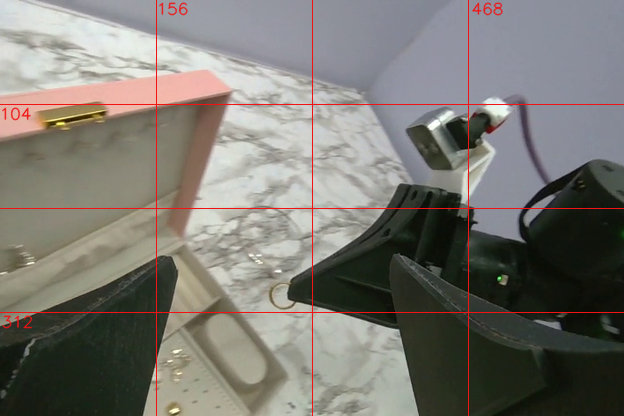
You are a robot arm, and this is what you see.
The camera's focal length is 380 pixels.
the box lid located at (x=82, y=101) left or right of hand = left
